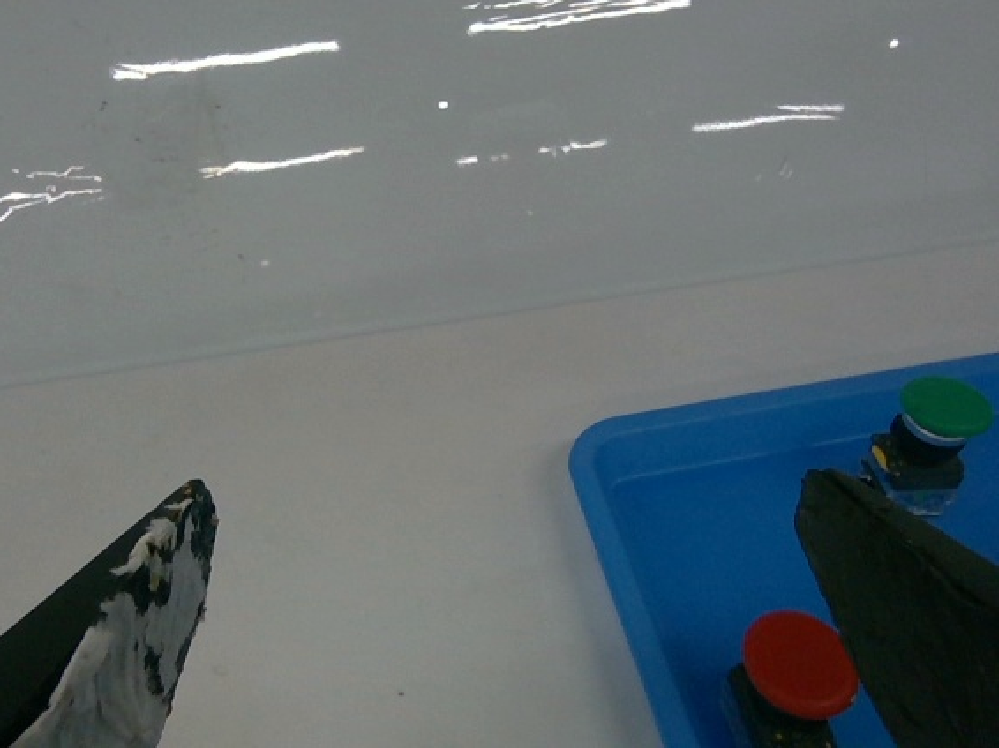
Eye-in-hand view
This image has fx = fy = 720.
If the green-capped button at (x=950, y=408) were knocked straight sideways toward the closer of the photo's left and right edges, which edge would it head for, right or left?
right
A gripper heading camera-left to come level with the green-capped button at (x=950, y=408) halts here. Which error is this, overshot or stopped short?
overshot
